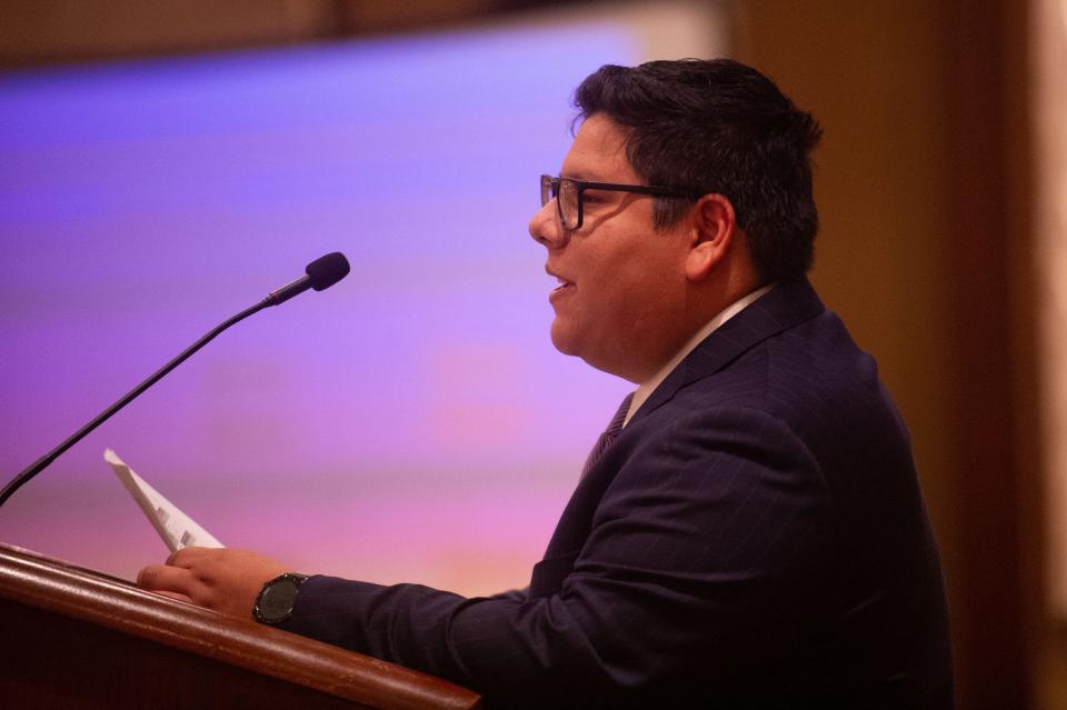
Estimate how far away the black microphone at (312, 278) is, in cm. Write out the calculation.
Opposite edges: (266, 301), (348, 260)
Real span parallel to the image plane ≈ 7.0 cm
Span in pixels = √((348 − 266)² + (301 − 260)²) = 92 px
Focal length ≈ 5080 px
Distance = focal length × real span ÷ span in pixels = 5080 × 7.0 ÷ 92 = 386.5 cm
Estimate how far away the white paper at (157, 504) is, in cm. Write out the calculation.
Opposite edges: (104, 450), (220, 547)
Real span parallel to the image plane ≈ 11.4 cm
Span in pixels = √((220 − 104)² + (547 − 450)²) = 151 px
Distance = focal length × real span ÷ span in pixels = 5080 × 11.4 ÷ 151 = 383.5 cm
